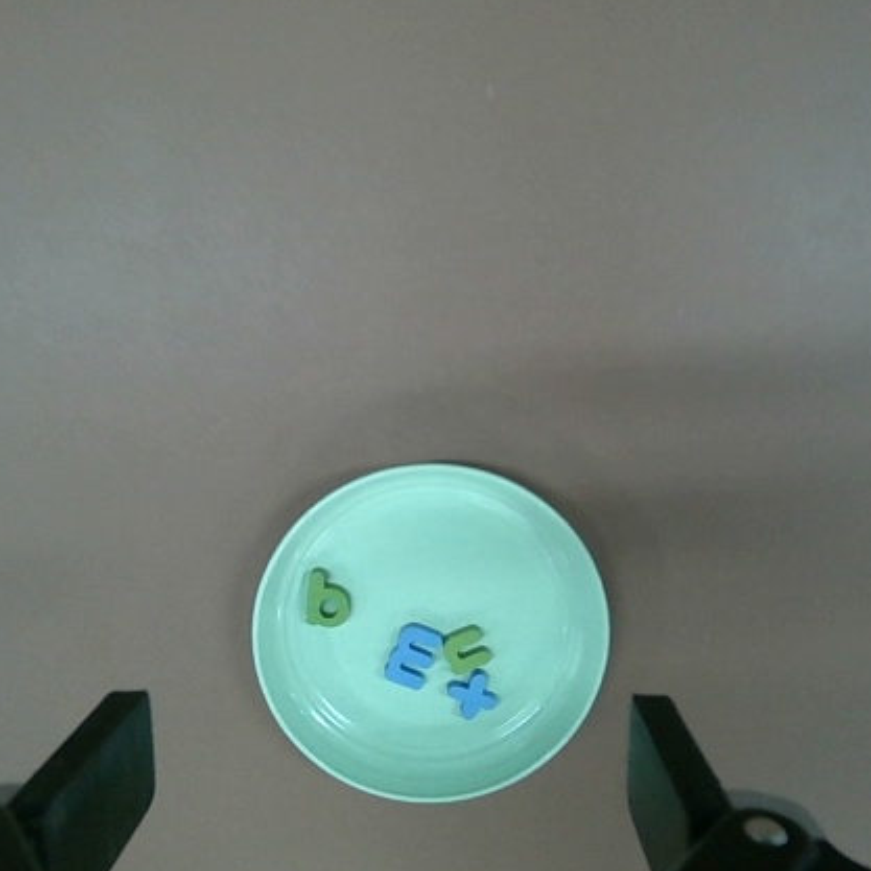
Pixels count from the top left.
remaining fingertip advance to the green plate located at column 370, row 740	306 mm
the green plate located at column 370, row 740 sideways distance from gripper	left 32 mm
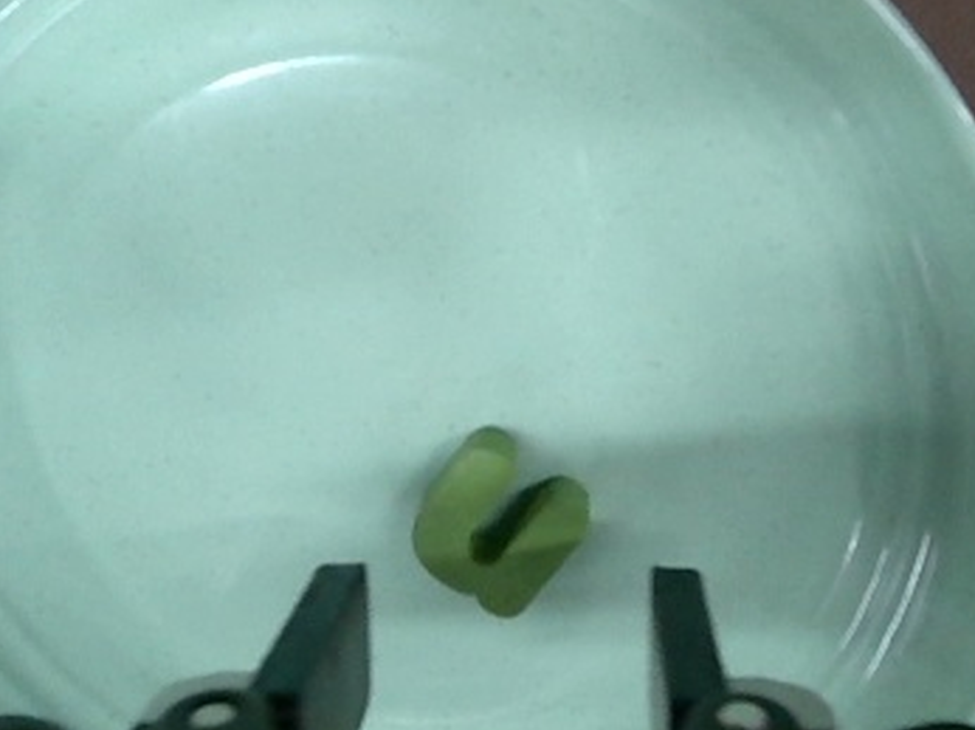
the green plate located at column 364, row 71 sideways distance from gripper	left 20 mm
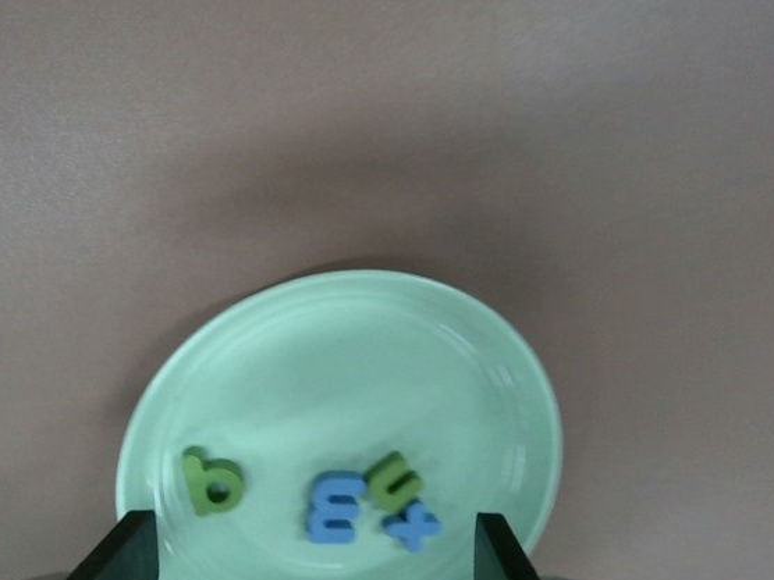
the green plate located at column 345, row 417 sideways distance from gripper	right 8 mm
